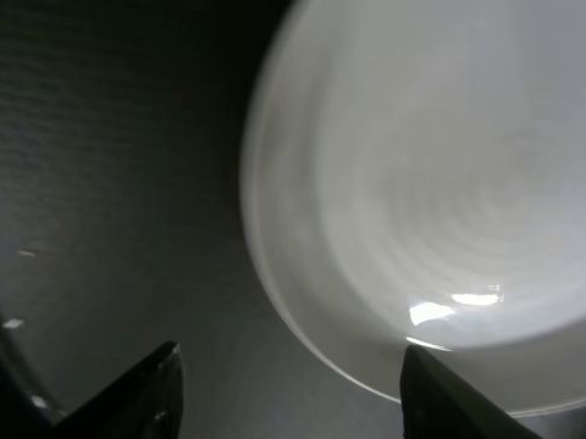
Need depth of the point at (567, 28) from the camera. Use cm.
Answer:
It's roughly 12.9 centimeters from the lens.
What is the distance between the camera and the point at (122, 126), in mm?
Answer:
Depth: 138 millimeters.
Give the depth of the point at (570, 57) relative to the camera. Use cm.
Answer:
Roughly 13.2 centimeters from the viewpoint.
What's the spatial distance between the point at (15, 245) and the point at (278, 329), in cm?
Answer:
It's about 11.2 centimeters.
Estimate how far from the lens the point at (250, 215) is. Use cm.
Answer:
Depth: 15.1 centimeters.
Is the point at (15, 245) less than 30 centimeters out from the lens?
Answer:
yep
